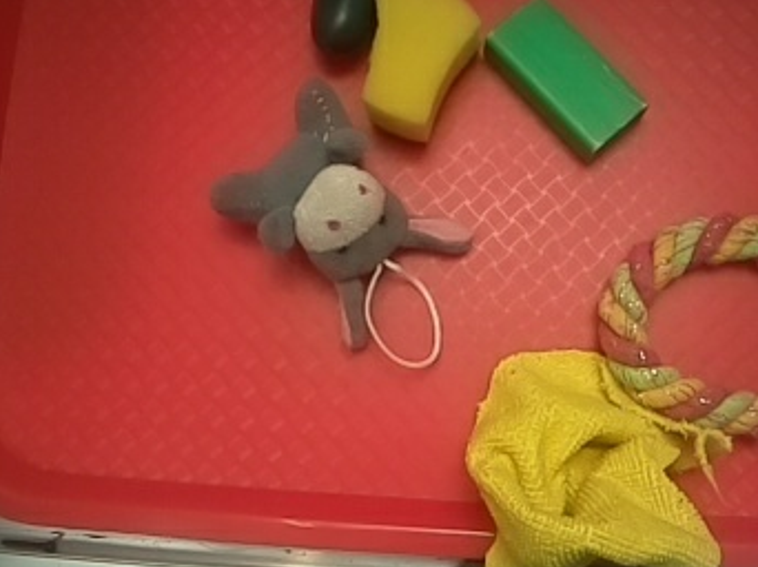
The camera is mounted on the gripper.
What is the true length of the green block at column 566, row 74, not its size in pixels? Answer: 6 centimetres
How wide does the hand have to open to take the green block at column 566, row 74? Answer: 3 centimetres
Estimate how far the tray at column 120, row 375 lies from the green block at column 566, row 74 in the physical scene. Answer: 21 centimetres
